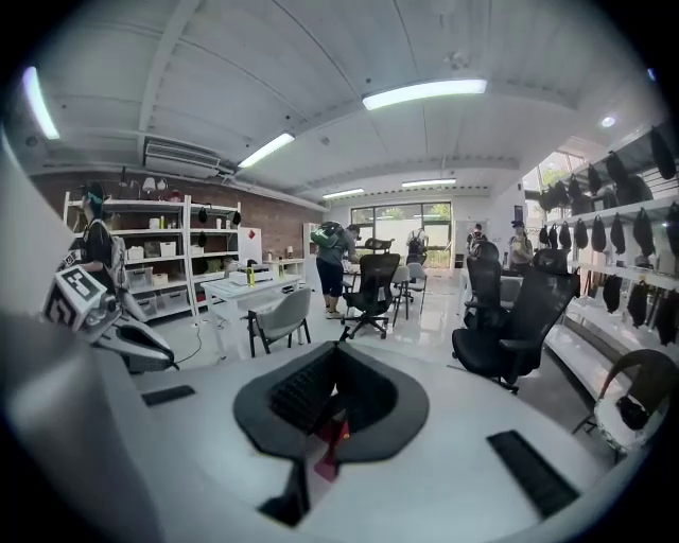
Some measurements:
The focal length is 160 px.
Compare the depth of the surface at x=311, y=176 and the surface at x=199, y=316. Which is farther?
=> The surface at x=311, y=176.
Compare the depth of the surface at x=436, y=164 and the surface at x=459, y=299. Which is farther?
=> The surface at x=436, y=164.
Compare the depth of the surface at x=361, y=314 and the surface at x=483, y=278. Which is farther?
=> The surface at x=361, y=314.
Estimate how far the surface at x=311, y=176 lies from the surface at x=199, y=316 in the physical scene. [m] No need to be exact.
=> 3.9m.
please estimate depth for the surface at x=451, y=188
[m] No need to be exact.
=> 3.7m.
Distance of the surface at x=361, y=314 relative to the surface at x=483, y=278 (m)? No need to be exact.
=> 1.8m.
